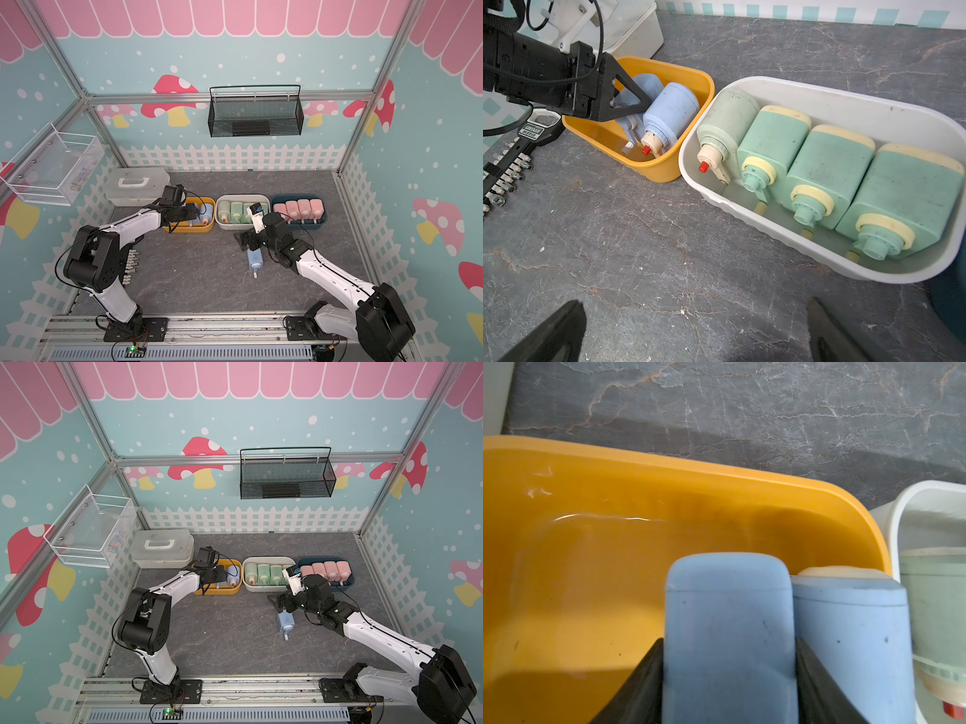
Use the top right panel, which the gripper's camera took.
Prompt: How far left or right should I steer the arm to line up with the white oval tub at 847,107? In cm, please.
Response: 16.8 centimetres right

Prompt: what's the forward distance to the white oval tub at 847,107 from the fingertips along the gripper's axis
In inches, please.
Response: 7.9 inches

